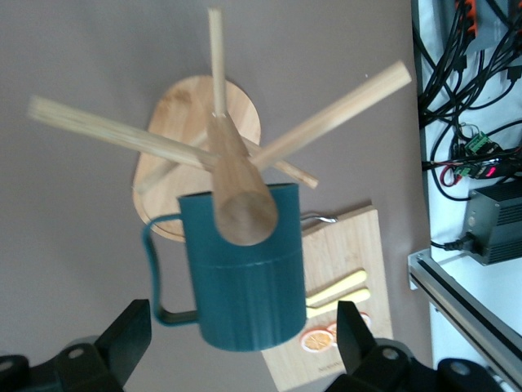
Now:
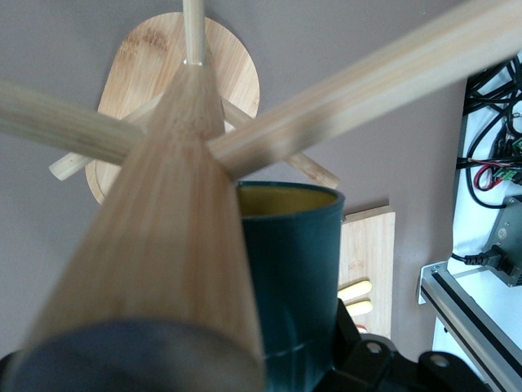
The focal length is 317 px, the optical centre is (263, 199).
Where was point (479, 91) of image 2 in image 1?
[429, 108]
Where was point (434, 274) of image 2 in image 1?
[419, 261]
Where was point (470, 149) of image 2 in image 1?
[431, 153]
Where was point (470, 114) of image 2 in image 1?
[426, 127]
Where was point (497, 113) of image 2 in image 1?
[446, 124]
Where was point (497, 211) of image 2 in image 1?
[464, 203]
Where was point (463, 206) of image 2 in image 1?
[435, 201]
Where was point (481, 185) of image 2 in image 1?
[447, 182]
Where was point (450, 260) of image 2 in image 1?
[432, 248]
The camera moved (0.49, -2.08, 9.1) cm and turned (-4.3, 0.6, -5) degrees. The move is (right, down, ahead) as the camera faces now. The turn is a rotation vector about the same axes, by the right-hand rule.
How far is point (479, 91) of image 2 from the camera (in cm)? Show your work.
In image 1: (429, 108)
Lens distortion: small
With the camera's turn undone = (429, 108) rotated by (4.3, -0.6, 5) degrees = (437, 97)
Shift in x = 437 - 479 = -42 px
Pixels from centre = 437 - 263 = 174 px
Depth = (focal length * move right - pixels from centre * move ahead) / shift = (317 * 0.49 - 174 * 9.1) / (-42) = (155.33 - 1583.4) / (-42) = -1428.07 / (-42) = 34.0 cm
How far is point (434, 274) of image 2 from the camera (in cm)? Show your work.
In image 1: (419, 261)
Lens distortion: small
With the camera's turn undone = (419, 261) rotated by (4.3, -0.6, 5) degrees = (408, 249)
Shift in x = 408 - 434 = -26 px
Pixels from centre = 408 - 263 = 145 px
Depth = (focal length * move right - pixels from centre * move ahead) / shift = (317 * 0.49 - 145 * 9.1) / (-26) = (155.33 - 1319.5) / (-26) = -1164.17 / (-26) = 44.8 cm
